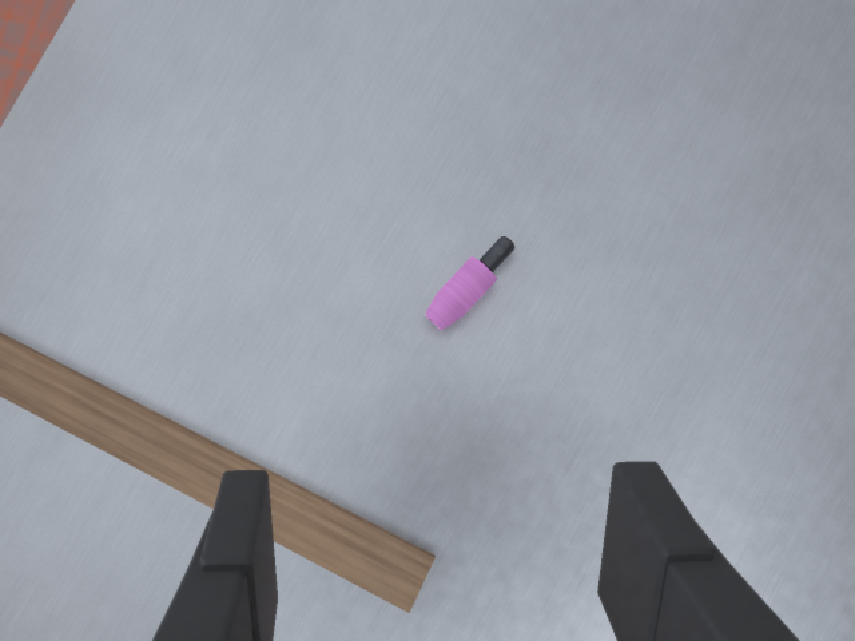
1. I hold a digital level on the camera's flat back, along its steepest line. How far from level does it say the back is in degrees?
7 degrees
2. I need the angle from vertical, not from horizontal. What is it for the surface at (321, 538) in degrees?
90 degrees
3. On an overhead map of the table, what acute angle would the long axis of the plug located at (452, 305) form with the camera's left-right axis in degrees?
47 degrees
